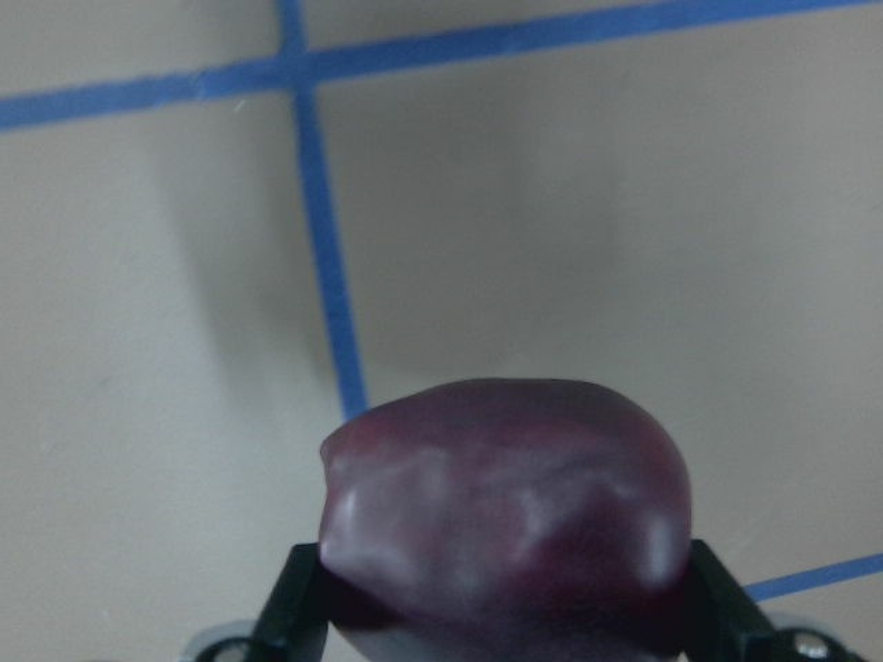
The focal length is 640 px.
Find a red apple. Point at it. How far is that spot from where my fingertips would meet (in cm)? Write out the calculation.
Where the fingertips would meet: at (494, 562), depth ~ 16.0 cm
Red apple: at (507, 516), depth ~ 12.8 cm
Forward = object depth - fingertip depth = 12.8 - 16.0 = -3.2 cm
Right of the fingertips ~ 0.0 cm
Down from the fingertips ~ -2.1 cm
Distance = sqrt(forward**2 + right**2 + down**2) = sqrt((-3.2)**2 + 0.0**2 + (-2.1)**2) = 3.8 cm
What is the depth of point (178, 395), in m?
0.224
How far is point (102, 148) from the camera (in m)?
0.202
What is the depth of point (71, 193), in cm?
20.4
